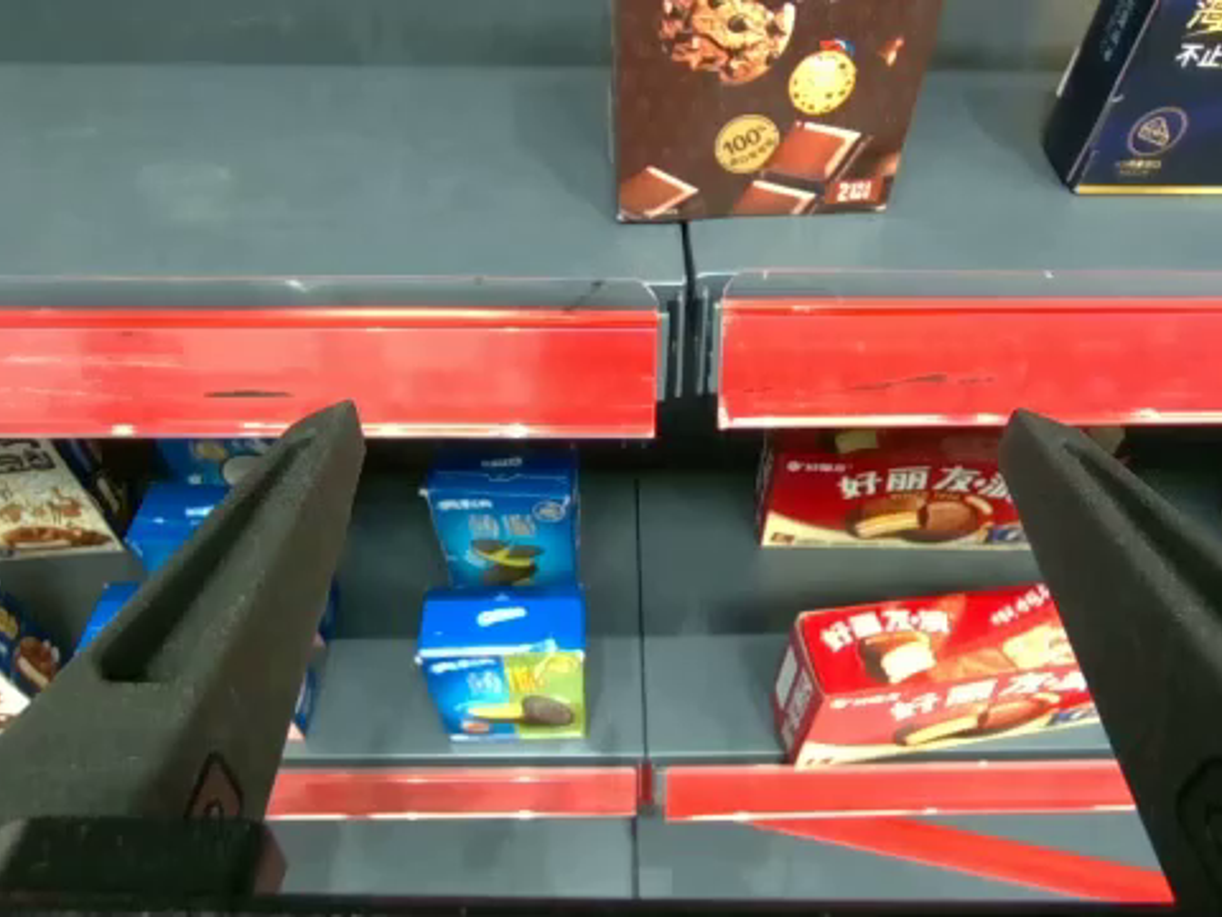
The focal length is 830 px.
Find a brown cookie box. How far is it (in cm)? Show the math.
Location: (767, 103)
Edges: (614, 110), (912, 110)
Span in the image = 912 − 614 = 298 px
Real span ≈ 9.5 cm
Distance from the camera = focal length × real span ÷ span in the image = 830 × 9.5 ÷ 298 = 26.5 cm
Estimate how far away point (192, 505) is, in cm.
57.4
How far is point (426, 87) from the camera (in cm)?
33.4
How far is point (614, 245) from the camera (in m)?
0.27
